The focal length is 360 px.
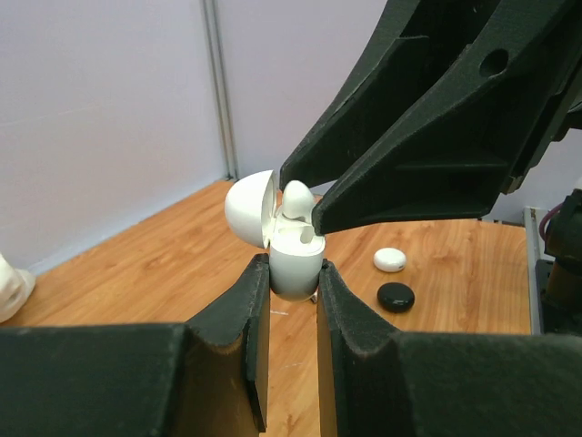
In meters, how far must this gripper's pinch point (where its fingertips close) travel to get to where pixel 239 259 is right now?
0.464

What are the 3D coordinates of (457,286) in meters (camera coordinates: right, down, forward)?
(0.230, 0.092, 0.504)

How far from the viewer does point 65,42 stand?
58.5 centimetres

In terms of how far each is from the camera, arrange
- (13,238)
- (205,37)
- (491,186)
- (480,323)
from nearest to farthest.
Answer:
(491,186) → (480,323) → (13,238) → (205,37)

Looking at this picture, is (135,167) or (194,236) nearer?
(194,236)

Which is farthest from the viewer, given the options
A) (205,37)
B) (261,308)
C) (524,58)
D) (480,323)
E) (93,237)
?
(205,37)

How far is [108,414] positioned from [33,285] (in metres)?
0.655

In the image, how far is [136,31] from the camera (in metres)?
0.695

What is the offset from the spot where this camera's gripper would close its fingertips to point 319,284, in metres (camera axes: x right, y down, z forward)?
(0.008, 0.002, -0.032)

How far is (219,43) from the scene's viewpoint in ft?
2.865

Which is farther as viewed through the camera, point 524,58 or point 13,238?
point 13,238

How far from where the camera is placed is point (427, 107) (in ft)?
0.404

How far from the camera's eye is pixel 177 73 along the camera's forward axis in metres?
0.805

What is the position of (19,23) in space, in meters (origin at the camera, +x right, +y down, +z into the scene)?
(-0.416, -0.297, 0.528)

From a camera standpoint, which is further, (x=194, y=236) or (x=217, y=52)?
(x=217, y=52)

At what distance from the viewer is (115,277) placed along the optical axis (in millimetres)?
570

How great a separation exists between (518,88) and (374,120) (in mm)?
54

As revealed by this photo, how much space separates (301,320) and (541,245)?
647 millimetres

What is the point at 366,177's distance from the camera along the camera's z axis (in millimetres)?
128

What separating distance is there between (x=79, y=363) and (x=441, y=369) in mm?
33

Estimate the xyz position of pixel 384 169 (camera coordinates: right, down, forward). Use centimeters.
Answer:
(3.2, -1.9, 12.9)

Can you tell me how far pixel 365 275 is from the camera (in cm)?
54.1

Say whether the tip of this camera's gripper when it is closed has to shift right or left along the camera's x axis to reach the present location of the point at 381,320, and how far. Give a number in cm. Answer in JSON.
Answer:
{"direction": "right", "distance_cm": 2.0}

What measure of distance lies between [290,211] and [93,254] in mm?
629

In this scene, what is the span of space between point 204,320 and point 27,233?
0.666 metres

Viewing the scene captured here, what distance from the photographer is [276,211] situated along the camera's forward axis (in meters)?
0.144

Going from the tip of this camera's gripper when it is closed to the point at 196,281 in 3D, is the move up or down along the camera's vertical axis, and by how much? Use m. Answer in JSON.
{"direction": "down", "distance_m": 0.074}
